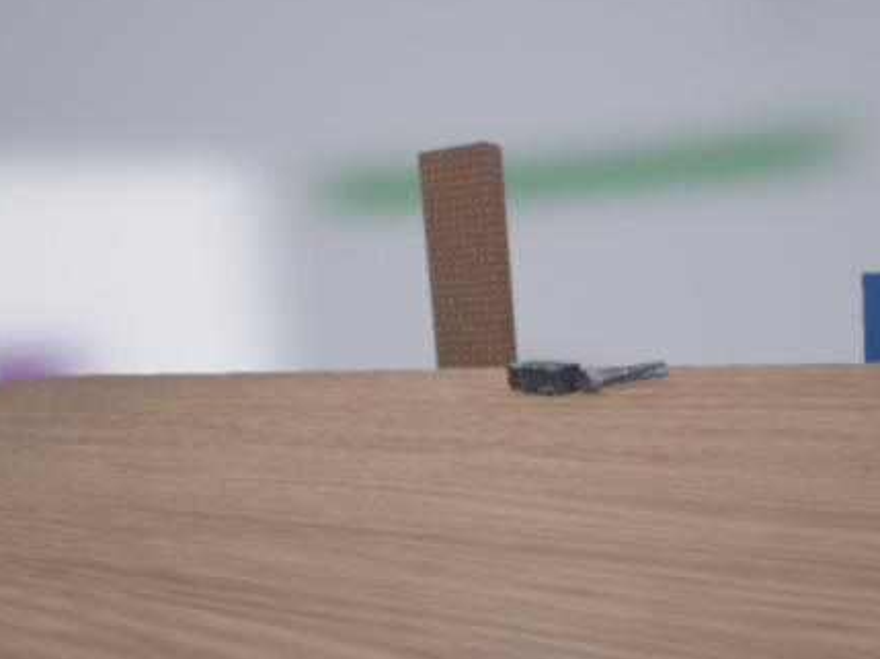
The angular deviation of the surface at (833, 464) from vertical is 90°.
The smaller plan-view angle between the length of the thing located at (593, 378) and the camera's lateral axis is 22°.
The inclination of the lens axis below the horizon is 4°.
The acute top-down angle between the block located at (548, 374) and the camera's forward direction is 35°.
